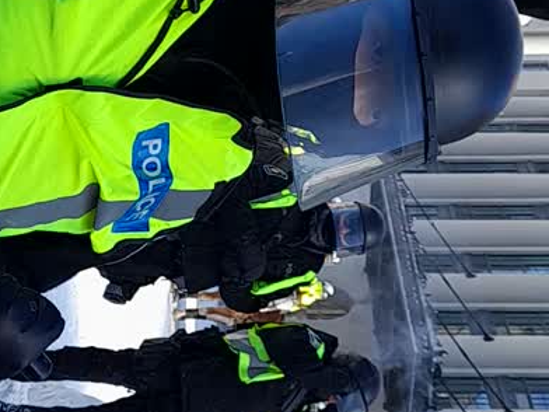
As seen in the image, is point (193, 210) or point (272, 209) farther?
point (272, 209)

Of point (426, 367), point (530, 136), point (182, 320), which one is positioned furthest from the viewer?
point (530, 136)

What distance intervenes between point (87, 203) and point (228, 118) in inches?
18.0

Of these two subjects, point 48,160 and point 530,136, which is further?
point 530,136

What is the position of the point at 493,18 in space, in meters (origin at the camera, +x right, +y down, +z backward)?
(0.61, -0.52, -2.45)

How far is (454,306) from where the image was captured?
596 inches

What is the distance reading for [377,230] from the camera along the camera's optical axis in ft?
20.1

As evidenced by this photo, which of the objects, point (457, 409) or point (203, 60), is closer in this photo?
point (203, 60)

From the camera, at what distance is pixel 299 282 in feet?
19.2

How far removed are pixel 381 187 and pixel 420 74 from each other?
1296 cm

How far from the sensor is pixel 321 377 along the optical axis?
5230mm

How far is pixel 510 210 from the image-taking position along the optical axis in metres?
17.6

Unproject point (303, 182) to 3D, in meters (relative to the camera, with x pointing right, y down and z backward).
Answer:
(0.08, -0.07, -2.50)

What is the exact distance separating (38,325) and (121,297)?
3360 mm

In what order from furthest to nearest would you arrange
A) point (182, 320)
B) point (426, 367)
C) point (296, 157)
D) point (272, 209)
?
point (426, 367), point (182, 320), point (272, 209), point (296, 157)

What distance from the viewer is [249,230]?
4.74 metres

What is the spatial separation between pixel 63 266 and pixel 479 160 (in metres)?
17.0

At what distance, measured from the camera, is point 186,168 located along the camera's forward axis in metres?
2.35

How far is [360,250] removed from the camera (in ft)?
19.8

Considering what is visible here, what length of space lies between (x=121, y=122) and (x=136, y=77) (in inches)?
5.2

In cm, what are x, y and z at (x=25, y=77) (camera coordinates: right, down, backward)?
(-58, -30, -201)

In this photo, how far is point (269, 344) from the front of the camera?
519 centimetres

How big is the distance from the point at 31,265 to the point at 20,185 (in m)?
0.40
